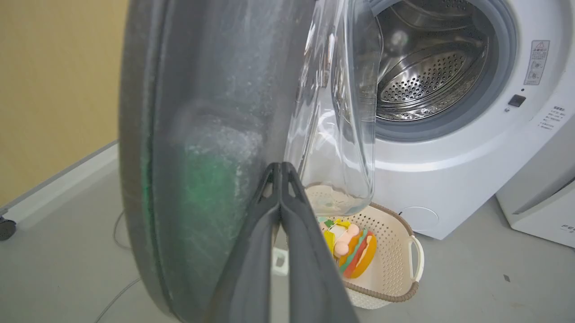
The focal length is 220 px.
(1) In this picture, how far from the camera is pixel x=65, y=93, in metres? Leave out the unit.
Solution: 0.622
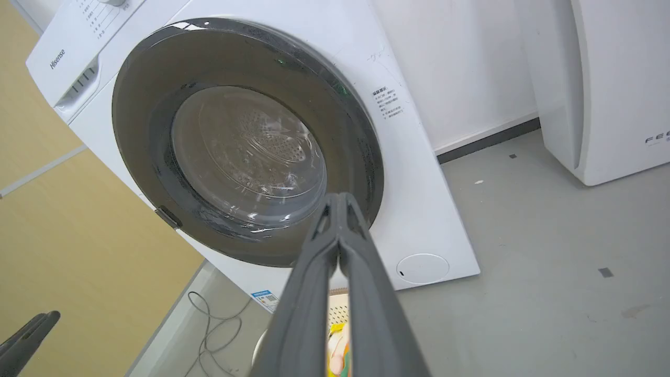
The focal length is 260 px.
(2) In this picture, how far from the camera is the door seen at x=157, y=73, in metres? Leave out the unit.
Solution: 0.377
